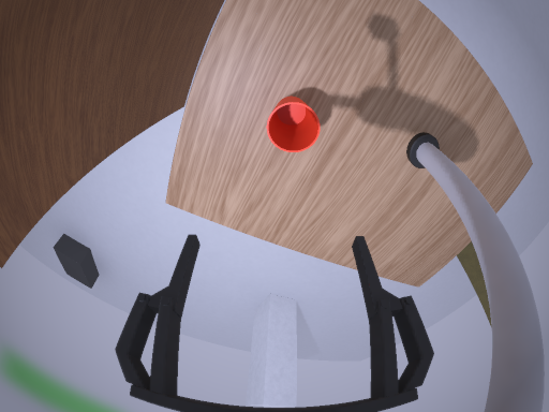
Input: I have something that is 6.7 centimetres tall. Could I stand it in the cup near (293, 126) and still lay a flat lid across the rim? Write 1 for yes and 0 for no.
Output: 1
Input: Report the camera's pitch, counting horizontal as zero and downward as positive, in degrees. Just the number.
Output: 53
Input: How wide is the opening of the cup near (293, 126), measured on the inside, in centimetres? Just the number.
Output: 7.7
